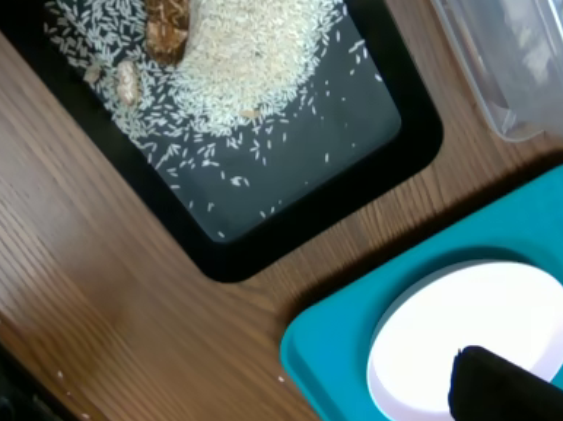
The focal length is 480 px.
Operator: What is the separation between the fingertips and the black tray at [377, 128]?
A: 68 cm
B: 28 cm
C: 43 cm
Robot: B
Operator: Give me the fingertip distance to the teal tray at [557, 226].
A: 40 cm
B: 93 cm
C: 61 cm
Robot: A
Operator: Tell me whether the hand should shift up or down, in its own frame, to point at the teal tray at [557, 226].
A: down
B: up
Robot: A
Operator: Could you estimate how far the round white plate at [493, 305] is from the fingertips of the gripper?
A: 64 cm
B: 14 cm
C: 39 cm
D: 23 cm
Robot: C
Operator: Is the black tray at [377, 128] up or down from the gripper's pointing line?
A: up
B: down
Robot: B
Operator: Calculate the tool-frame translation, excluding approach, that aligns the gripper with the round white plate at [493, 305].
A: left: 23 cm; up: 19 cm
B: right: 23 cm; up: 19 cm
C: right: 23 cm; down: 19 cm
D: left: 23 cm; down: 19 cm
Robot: C
